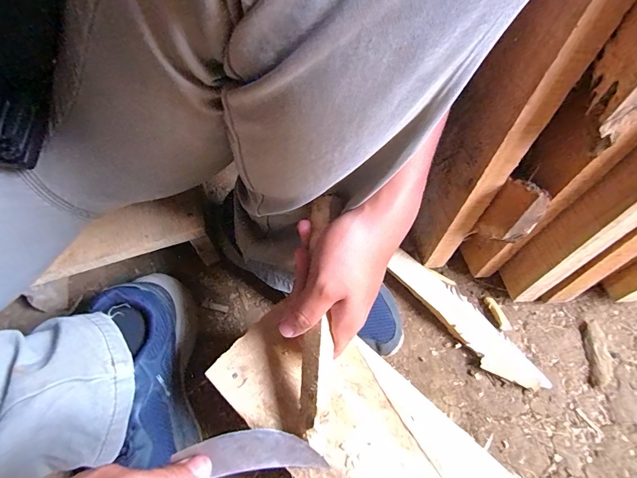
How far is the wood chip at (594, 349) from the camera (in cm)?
43.5
